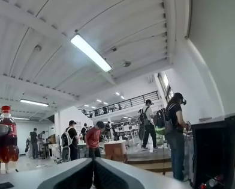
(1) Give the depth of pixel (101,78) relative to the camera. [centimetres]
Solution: 297.2 cm
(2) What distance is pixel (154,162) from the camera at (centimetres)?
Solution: 194.9 cm
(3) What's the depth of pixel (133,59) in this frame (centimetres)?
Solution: 252.8 cm
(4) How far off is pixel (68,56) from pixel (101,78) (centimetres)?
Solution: 130.3 cm
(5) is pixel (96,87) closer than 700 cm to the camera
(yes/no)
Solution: yes
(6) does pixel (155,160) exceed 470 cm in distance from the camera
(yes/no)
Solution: no
